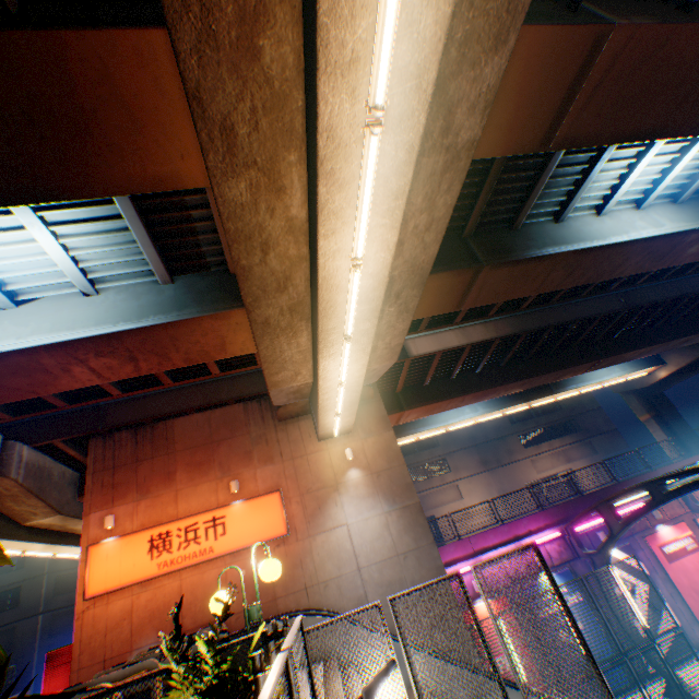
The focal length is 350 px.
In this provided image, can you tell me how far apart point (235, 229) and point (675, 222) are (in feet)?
49.1

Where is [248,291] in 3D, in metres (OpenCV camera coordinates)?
(-2.08, -1.20, 7.21)

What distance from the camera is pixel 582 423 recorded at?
144 ft

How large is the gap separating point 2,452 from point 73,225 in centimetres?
1096

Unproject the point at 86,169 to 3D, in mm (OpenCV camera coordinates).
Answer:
(-3972, -2717, 5285)

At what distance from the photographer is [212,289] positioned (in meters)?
9.09

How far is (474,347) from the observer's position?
19.8 m

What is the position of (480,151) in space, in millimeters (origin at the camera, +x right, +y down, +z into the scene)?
(2624, -3986, 7027)

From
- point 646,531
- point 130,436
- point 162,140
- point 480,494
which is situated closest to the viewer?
point 162,140

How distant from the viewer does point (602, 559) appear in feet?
49.8

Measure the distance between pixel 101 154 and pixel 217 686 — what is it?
6.85m

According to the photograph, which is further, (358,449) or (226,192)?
(358,449)

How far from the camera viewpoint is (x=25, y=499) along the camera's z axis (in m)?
13.7

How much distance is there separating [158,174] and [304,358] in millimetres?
5719

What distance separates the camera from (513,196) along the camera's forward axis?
34.1 ft

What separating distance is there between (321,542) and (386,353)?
7.52 metres

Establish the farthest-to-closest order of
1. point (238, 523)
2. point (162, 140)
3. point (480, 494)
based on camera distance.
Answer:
point (480, 494) → point (238, 523) → point (162, 140)

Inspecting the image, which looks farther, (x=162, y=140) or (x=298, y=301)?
(x=298, y=301)

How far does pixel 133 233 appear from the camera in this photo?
301 inches

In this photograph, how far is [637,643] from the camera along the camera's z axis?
480 inches

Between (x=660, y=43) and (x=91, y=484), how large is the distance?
65.9ft

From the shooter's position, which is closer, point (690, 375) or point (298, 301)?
point (298, 301)

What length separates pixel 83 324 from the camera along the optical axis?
27.0 ft
